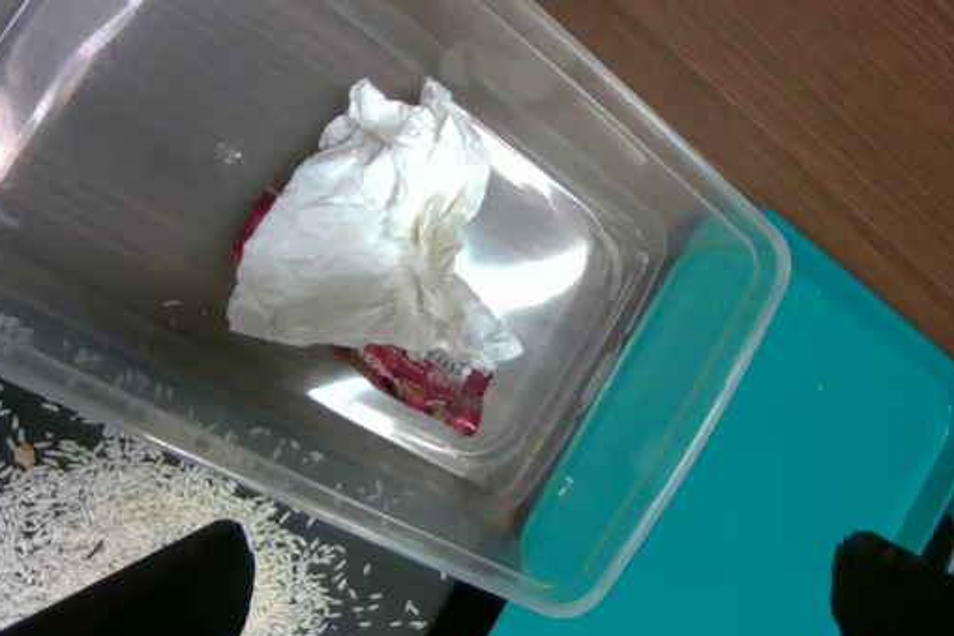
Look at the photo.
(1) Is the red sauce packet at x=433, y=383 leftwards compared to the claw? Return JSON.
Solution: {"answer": true}
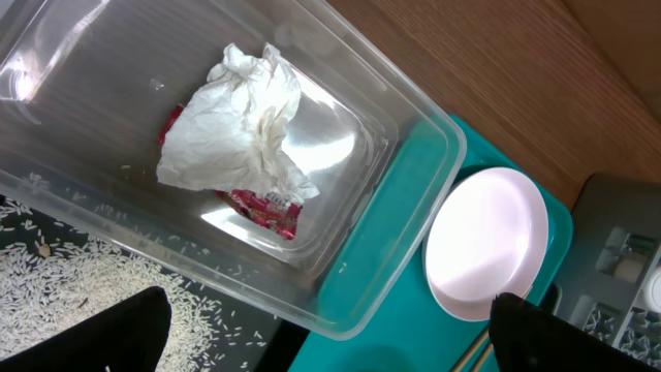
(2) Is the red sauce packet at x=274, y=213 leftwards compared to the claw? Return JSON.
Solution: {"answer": true}
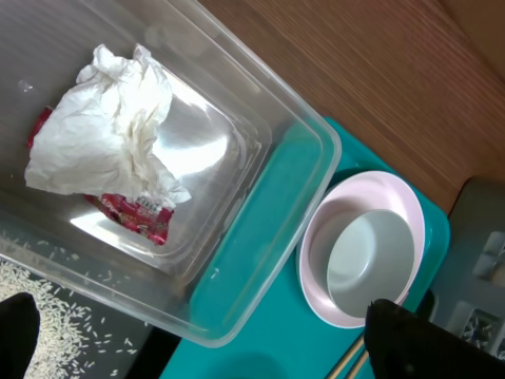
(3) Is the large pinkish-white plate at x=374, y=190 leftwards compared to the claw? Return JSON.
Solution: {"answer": false}
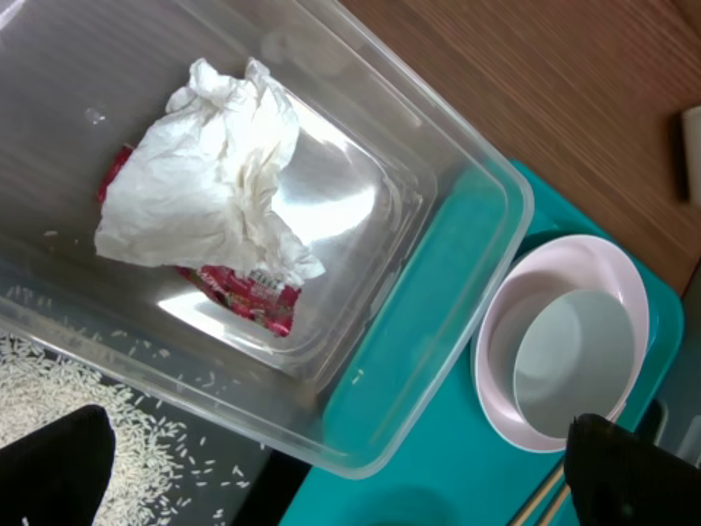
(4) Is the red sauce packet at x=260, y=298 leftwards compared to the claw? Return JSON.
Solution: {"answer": true}
